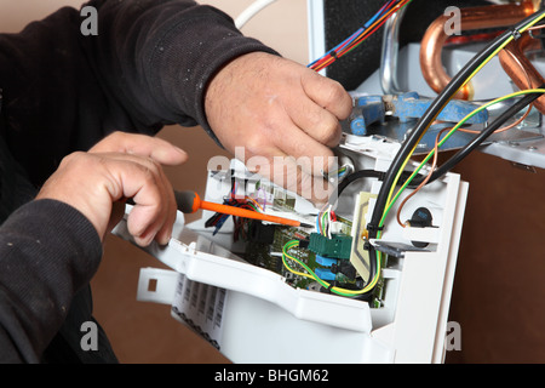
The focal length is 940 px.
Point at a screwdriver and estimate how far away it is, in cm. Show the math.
Pixel: (196, 204)
Edges: (176, 199), (310, 226)
Apparent size = √((310 − 176)² + (226 − 199)²) = 137 px
Real size ≈ 12.5 cm
Distance = focal length × real size / apparent size = 940 × 12.5 / 137 = 85.8 cm
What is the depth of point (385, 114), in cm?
95.2
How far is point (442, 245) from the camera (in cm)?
79.2
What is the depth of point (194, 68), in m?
0.95
